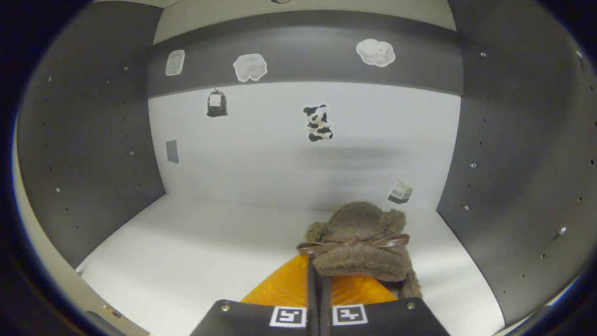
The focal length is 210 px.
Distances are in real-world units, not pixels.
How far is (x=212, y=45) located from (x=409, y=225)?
16.06 inches

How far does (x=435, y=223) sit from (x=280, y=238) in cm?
22.7

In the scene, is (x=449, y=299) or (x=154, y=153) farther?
(x=154, y=153)

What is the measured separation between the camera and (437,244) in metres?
0.203

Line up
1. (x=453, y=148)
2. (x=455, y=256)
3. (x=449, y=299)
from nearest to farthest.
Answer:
(x=449, y=299) < (x=455, y=256) < (x=453, y=148)

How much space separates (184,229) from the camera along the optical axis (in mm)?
246

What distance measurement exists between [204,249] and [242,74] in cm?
25.6

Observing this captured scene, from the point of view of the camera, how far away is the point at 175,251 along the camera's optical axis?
0.204 m

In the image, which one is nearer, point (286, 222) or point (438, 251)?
point (438, 251)

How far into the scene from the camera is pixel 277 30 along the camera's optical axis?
0.207m

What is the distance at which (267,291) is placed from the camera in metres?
0.090

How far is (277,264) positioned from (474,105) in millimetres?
320

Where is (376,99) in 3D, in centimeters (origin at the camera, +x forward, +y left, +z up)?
(22.6, -9.5, 9.7)

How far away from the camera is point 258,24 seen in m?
0.206

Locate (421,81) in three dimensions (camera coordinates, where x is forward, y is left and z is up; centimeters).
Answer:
(20.5, -15.5, 12.6)

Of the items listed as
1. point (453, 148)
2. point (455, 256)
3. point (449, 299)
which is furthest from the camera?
point (453, 148)

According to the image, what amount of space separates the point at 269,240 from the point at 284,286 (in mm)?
148

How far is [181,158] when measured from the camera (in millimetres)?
301

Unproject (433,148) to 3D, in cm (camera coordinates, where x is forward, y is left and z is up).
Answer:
(23.7, -18.7, 3.0)

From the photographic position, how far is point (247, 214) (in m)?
0.292

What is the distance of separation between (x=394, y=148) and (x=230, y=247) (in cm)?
25.4

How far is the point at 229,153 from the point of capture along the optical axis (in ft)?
0.933
